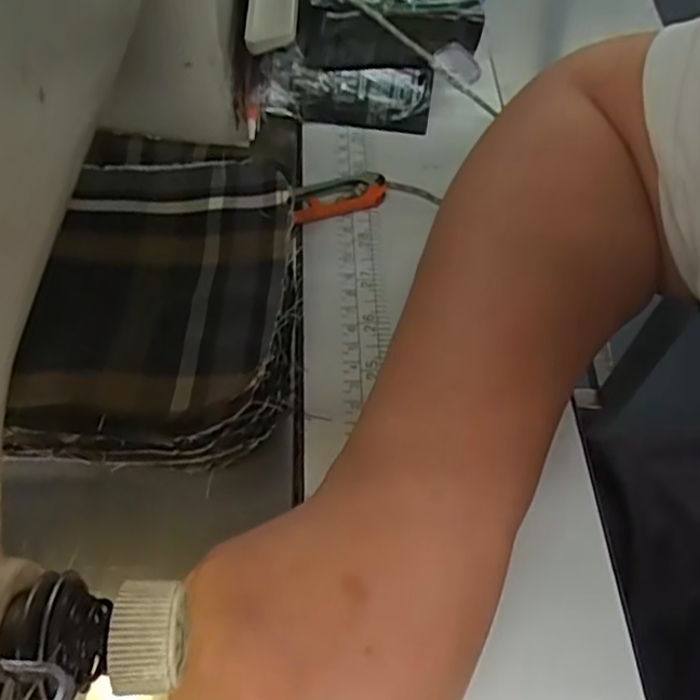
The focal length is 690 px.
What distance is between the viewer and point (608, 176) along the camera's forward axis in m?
0.262

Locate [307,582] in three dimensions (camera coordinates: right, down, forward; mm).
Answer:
(-12, 65, 192)

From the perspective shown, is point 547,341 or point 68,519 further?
point 68,519

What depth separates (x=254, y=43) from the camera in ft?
1.042

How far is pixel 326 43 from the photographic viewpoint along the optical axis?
0.344 meters

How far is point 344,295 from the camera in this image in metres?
0.324

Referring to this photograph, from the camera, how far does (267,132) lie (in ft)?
1.238

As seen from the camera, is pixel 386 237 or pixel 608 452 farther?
pixel 608 452

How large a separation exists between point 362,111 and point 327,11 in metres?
0.058

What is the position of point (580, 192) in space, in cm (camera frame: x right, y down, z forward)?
(8.6, -5.9, 25.8)

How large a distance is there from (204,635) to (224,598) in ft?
0.035

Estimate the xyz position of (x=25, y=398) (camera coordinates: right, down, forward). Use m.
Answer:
(-0.111, 0.016, 0.235)

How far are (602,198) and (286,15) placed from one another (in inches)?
6.49

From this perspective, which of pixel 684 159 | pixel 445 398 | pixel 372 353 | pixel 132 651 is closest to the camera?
pixel 132 651

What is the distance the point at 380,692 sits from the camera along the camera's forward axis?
179 mm

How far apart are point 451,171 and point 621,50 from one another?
0.103m

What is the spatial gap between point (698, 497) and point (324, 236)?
0.931 ft

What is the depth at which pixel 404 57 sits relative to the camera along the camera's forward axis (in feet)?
1.146

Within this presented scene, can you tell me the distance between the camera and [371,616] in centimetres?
18.8

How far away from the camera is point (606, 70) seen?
303 millimetres

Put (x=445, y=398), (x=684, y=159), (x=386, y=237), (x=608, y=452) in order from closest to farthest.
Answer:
1. (x=445, y=398)
2. (x=684, y=159)
3. (x=386, y=237)
4. (x=608, y=452)

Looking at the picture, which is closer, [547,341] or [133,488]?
[547,341]

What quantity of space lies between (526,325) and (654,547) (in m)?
0.238
